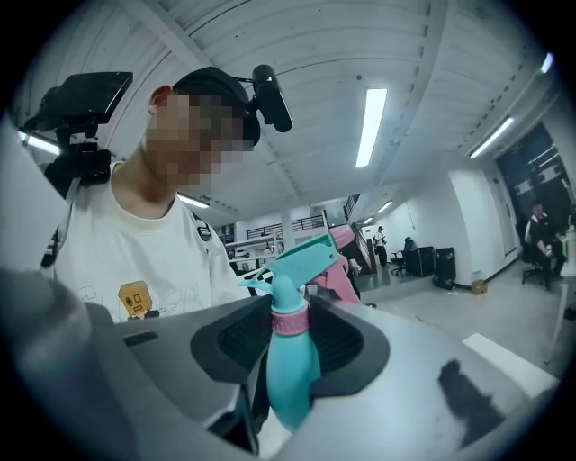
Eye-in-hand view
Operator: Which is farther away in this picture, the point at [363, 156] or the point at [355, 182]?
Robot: point at [355, 182]
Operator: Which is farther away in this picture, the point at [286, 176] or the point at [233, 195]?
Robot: point at [233, 195]
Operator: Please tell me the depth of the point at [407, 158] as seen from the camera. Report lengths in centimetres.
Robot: 235
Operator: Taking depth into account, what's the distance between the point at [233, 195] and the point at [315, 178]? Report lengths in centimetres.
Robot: 209
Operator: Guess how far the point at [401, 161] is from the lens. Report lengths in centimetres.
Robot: 245
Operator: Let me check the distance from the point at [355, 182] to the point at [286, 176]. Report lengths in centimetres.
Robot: 197
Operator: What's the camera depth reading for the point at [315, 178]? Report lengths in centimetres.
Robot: 307
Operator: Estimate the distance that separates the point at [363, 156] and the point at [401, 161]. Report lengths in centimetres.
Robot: 174
